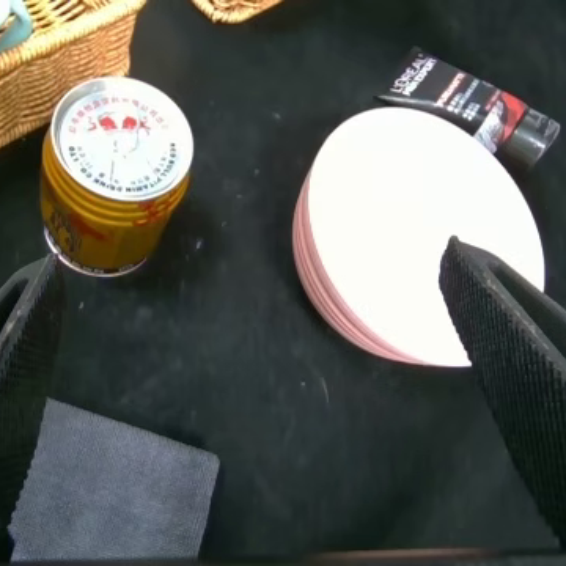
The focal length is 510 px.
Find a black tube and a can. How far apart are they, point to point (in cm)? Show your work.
Black tube: pixel (436, 88), depth ≈ 38.1 cm
Can: pixel (118, 142), depth ≈ 20.3 cm
Offset across the image ≈ 22.5 cm
Depth offset = 38.1 - 20.3 = 17.8 cm
Straight-line distance = √(offset across the image² + depth offset²) = √(22.5² + 17.8²) = 28.7 cm
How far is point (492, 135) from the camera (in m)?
0.371
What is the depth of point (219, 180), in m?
0.321
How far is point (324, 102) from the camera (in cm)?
36.6
